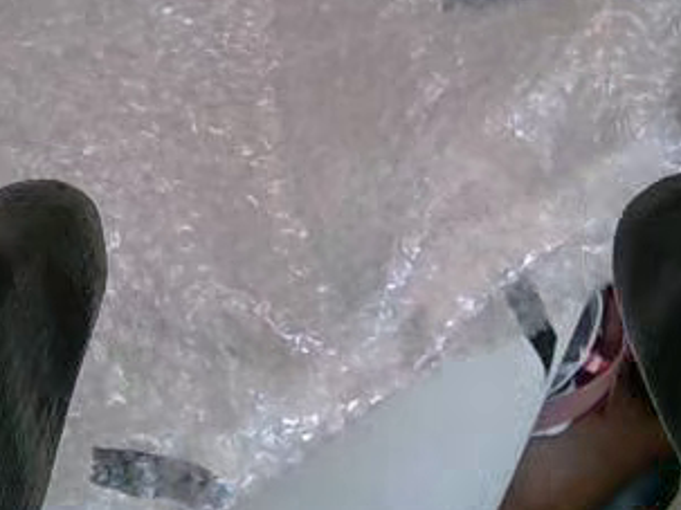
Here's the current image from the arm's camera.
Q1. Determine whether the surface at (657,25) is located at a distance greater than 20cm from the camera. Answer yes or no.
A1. yes

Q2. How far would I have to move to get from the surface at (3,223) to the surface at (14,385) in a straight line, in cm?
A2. about 1.7cm

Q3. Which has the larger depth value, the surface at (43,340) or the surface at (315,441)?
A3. the surface at (315,441)

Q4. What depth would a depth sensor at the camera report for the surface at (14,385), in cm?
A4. about 7.6cm

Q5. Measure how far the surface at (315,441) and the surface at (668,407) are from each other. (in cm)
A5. about 27.4cm

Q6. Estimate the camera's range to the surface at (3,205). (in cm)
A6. about 9.0cm

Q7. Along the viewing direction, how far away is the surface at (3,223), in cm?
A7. about 8.4cm

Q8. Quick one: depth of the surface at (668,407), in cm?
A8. about 9.4cm

